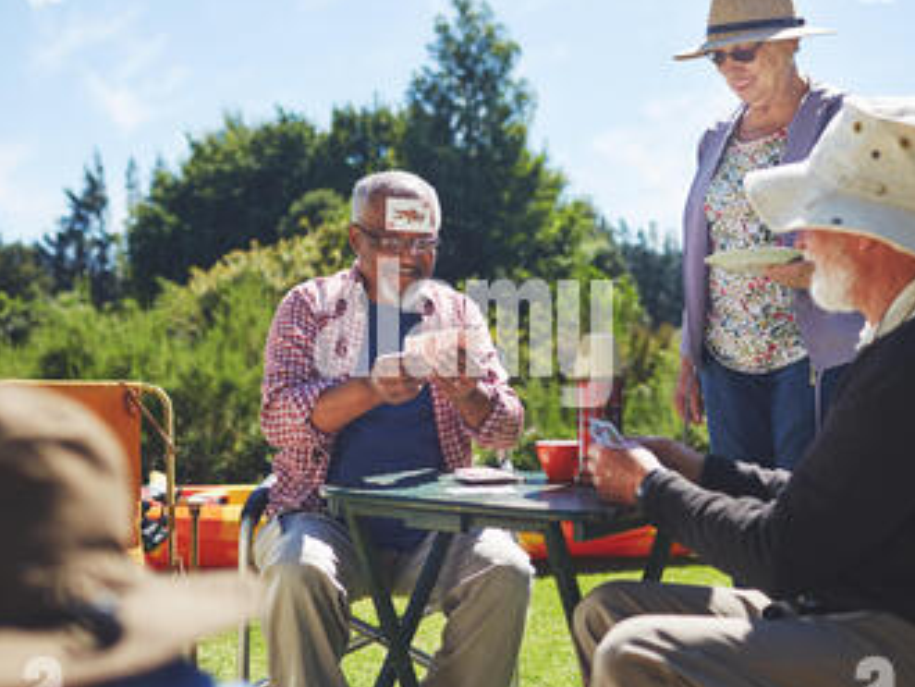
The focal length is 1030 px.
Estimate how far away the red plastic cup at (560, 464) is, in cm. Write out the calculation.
Endpoints: (535, 452), (579, 452)
Real size ≈ 12.1 cm
Size in pixels = 579 - 535 = 44 px
Distance = focal length * real size / size in pixels = 1030 * 12.1 / 44 = 283.2 cm
